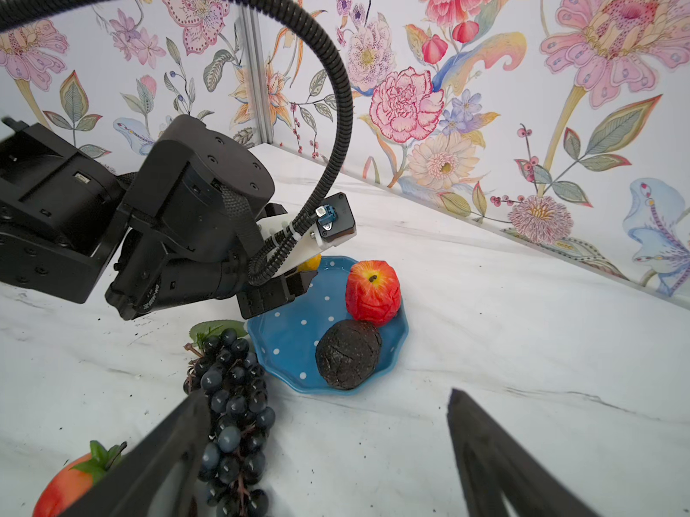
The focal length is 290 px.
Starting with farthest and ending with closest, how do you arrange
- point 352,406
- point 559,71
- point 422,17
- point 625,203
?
point 422,17 → point 625,203 → point 559,71 → point 352,406

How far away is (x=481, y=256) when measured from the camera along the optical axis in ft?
1.61

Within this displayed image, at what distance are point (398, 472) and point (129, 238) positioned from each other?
28.2 centimetres

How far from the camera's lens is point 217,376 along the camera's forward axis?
26.9cm

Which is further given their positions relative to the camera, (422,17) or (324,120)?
(324,120)

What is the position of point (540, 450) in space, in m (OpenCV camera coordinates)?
(0.182, 0.168, 0.291)

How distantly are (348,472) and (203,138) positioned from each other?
280 mm

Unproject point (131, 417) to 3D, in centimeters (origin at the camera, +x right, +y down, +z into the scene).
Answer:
(-22.2, 15.4, 29.1)

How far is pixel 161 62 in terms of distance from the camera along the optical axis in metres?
0.59

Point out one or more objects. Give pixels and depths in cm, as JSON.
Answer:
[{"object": "avocado", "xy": [348, 354], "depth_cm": 28.2}, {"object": "apple", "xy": [371, 291], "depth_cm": 33.0}]

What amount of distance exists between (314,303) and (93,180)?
0.895 ft

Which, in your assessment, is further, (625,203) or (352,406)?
(625,203)

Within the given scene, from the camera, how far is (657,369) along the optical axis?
14.04 inches

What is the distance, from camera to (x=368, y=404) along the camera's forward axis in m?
0.31

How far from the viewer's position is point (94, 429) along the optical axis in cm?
28.1

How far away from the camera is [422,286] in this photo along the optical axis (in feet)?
1.44

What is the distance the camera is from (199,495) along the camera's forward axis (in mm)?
249

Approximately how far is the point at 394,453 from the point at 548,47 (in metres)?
0.52
